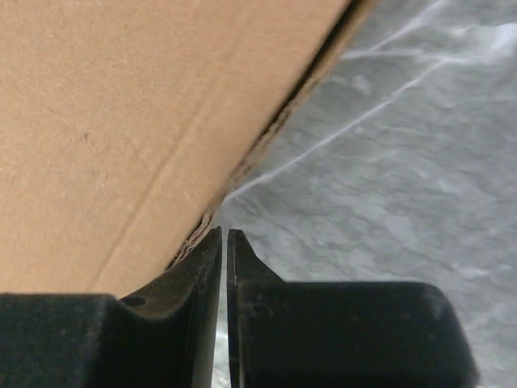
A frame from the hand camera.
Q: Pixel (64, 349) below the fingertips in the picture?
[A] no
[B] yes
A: [B]
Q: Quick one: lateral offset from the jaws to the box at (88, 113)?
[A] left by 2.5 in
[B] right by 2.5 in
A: [A]
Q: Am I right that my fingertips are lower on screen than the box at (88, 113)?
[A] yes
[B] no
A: [A]
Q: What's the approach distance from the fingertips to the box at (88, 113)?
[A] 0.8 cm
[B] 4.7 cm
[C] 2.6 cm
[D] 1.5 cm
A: [B]
